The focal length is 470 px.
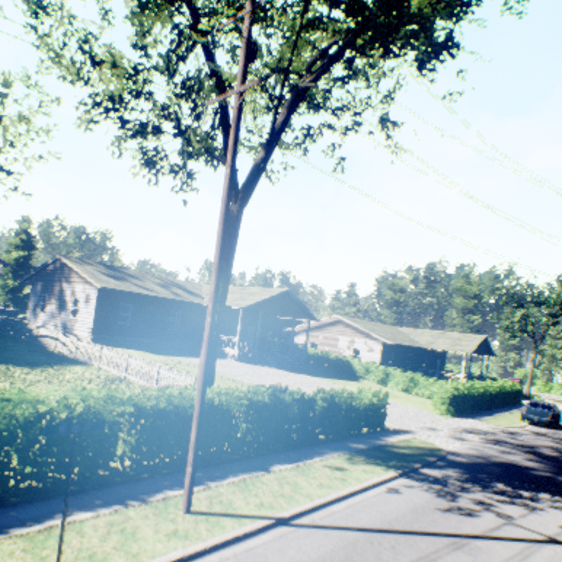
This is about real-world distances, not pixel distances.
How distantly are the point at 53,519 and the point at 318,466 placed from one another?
8397mm

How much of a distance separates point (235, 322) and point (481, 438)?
973 inches

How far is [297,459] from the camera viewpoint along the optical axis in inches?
580

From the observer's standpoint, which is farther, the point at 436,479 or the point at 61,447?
the point at 436,479

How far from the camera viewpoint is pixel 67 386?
18.5m

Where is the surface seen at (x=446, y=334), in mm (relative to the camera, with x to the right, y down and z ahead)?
(19297, 6729, 57759)

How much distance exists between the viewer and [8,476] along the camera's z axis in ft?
27.3

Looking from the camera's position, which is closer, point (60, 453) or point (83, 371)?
point (60, 453)

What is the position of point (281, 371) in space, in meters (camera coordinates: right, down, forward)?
(-0.13, 7.27, 36.04)

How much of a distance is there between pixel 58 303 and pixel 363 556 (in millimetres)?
32341

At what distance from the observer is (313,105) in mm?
20101

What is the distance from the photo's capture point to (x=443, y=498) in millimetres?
13310

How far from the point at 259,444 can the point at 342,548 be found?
585 cm

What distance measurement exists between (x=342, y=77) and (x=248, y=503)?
46.2 ft

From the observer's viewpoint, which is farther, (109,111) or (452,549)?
(109,111)

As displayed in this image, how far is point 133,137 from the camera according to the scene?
15045 millimetres

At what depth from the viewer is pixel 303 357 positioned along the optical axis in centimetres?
4455

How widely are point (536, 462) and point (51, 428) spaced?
2076 centimetres

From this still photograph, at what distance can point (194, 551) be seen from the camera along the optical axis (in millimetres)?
7628

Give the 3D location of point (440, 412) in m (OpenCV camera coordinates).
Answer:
(10.19, 8.78, 31.04)

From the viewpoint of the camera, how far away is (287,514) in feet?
32.7

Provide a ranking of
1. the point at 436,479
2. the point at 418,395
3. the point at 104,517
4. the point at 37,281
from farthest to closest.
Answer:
the point at 418,395 > the point at 37,281 > the point at 436,479 > the point at 104,517

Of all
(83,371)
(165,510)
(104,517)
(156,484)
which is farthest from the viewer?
(83,371)
